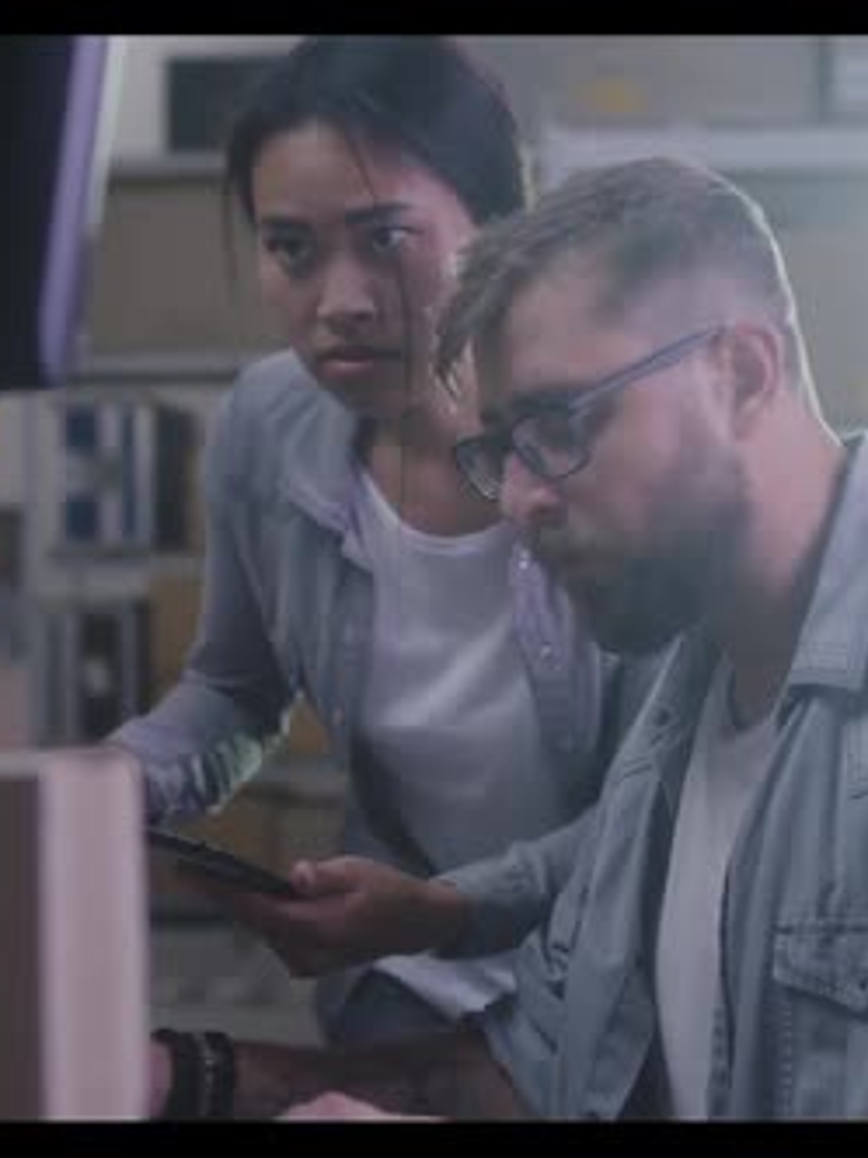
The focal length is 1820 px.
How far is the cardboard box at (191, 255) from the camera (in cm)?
230.9
